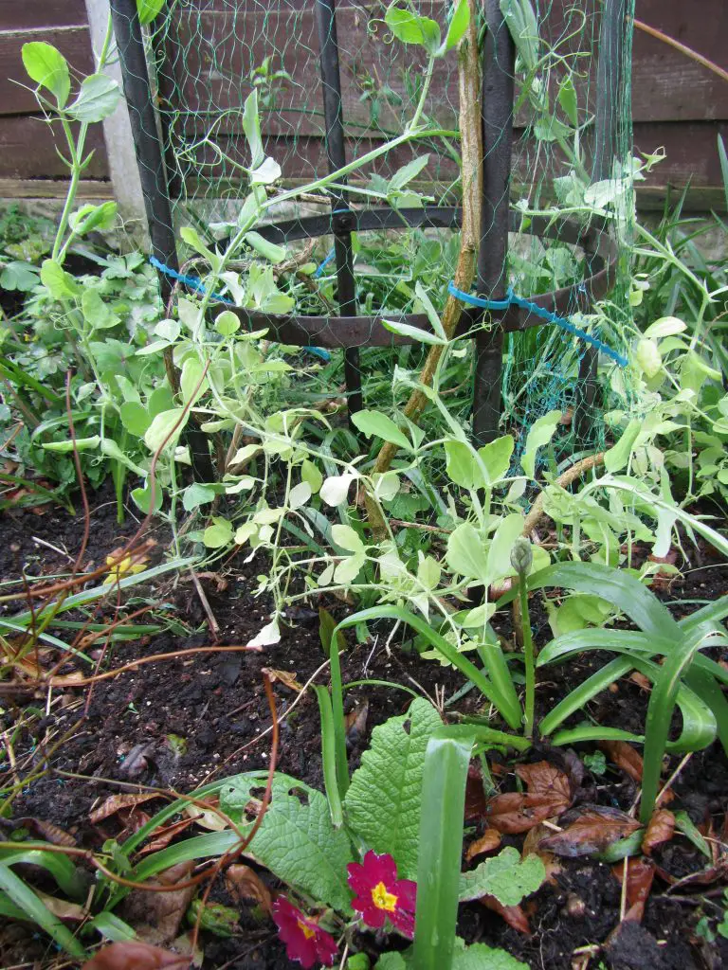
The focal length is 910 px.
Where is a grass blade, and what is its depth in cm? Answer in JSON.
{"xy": [329, 757], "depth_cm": 45.2}
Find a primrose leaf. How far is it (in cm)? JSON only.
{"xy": [393, 786], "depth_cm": 43.1}
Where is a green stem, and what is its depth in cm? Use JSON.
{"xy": [526, 656], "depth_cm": 46.5}
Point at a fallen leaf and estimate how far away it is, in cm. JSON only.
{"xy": [590, 831], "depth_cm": 45.3}
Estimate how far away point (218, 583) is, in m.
0.633
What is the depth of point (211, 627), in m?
0.597
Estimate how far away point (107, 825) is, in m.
0.474
